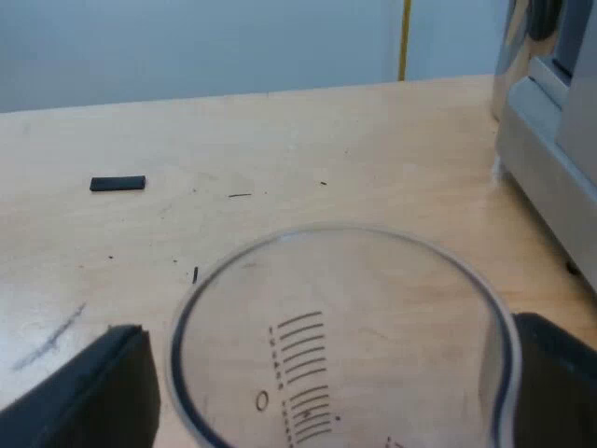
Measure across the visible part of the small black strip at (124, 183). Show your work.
Actual span: about 3.3 cm
Edges: (89, 185), (145, 182)
Span in pixels = sqrt((145 - 89)^2 + (185 - 182)^2) = 56 px
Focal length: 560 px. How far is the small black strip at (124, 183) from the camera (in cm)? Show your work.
Depth = focal length * actual span / span in pixels = 560 * 3.3 / 56 = 33.0 cm
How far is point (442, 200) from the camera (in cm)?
30.9
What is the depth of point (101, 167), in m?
0.355
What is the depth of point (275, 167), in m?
0.346
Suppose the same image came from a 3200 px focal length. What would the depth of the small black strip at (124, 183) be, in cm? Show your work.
Depth = focal length * actual span / span in pixels = 3200 * 3.3 / 56 = 188.6 cm
